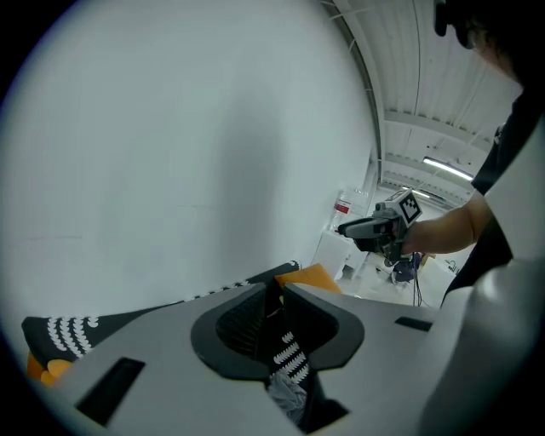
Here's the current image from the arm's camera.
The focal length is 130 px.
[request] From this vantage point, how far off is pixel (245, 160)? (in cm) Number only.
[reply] 39.8
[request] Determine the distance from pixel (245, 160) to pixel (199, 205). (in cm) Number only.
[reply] 20.5
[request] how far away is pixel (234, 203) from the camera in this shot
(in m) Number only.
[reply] 0.429
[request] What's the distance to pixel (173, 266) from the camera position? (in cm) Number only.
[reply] 34.0
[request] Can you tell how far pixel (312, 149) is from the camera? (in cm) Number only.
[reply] 61.6
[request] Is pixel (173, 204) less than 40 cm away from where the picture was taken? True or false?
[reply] true
